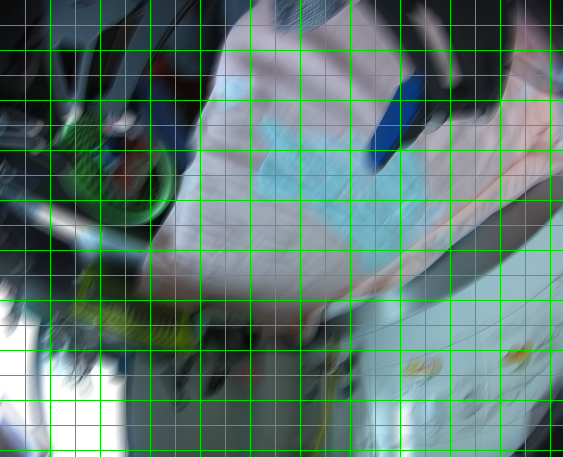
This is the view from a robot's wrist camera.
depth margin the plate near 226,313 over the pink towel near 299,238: 30.1 cm
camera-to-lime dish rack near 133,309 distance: 47.7 cm
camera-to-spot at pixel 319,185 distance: 28.1 cm
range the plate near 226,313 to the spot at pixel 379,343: 48.7 cm
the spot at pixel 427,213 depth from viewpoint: 31.9 cm
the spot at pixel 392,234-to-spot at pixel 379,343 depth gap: 11.7 cm
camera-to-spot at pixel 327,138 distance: 22.6 cm
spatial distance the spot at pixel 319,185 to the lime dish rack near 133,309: 57.2 cm
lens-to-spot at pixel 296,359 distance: 74.5 cm
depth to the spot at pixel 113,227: 39.0 cm
